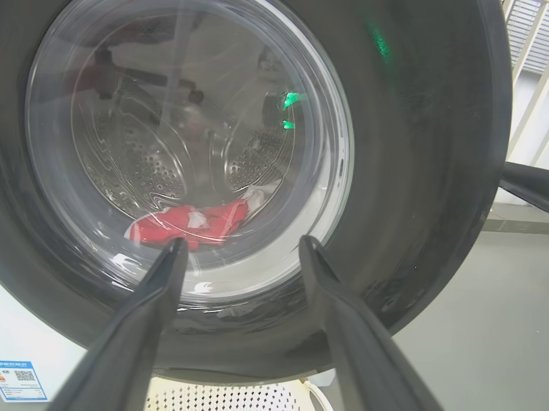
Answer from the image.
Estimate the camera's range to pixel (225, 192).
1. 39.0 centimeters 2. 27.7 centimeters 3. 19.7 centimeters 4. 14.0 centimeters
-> 1
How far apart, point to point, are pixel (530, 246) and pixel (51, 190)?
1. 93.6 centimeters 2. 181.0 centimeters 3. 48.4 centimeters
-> 2
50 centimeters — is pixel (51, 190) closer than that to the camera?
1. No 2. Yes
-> 2
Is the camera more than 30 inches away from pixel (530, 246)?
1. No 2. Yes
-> 2
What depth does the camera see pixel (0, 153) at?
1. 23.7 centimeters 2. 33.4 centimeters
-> 1
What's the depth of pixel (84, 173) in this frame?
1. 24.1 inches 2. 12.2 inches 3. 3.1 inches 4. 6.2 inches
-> 2
